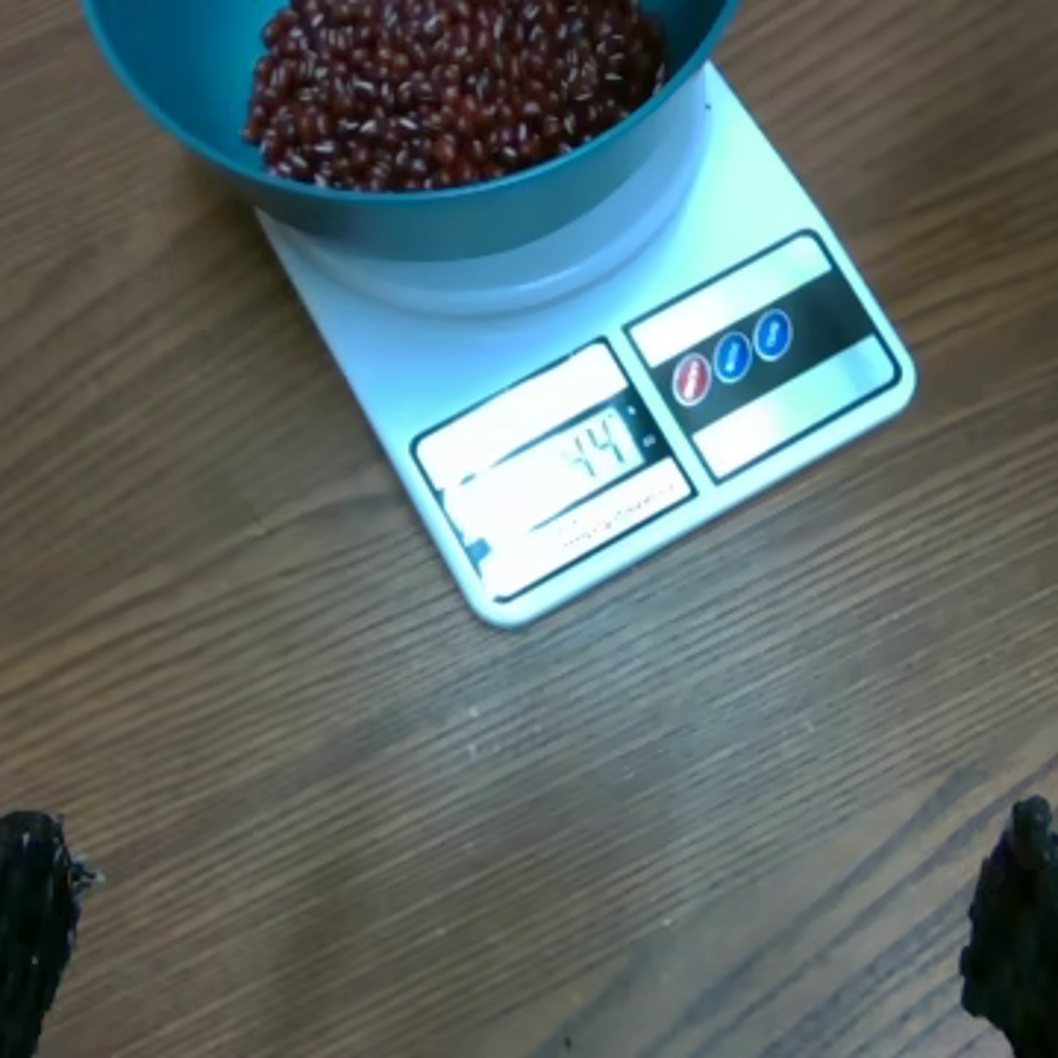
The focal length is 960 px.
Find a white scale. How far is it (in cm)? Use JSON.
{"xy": [603, 377], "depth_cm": 28.4}
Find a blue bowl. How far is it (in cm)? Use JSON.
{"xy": [177, 45], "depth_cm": 25.7}
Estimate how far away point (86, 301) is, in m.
0.321
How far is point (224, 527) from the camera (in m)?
0.299
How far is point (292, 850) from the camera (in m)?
0.275
